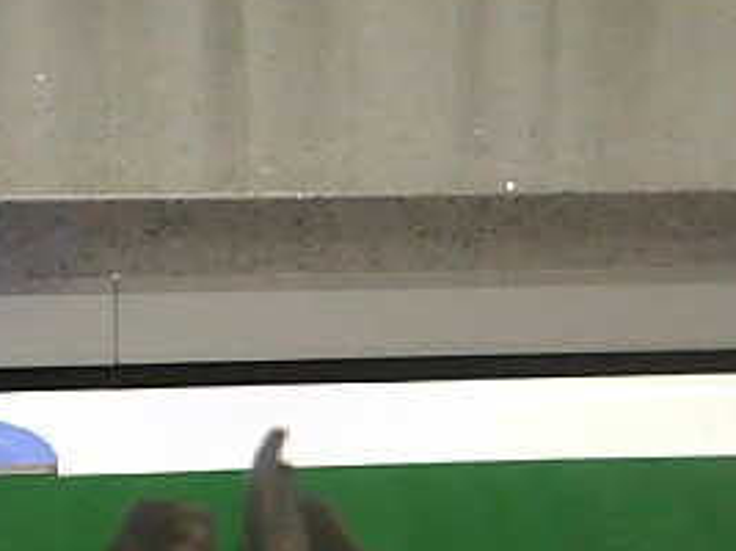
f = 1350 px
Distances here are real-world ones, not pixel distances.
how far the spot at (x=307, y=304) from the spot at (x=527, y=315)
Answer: 4.1 inches
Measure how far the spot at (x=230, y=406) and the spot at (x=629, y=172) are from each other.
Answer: 8.4 inches
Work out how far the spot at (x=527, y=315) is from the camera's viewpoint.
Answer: 25.1 inches
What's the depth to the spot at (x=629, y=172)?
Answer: 25.0 inches
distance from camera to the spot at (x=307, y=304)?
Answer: 24.2 inches
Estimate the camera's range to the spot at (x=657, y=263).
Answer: 25.0 inches
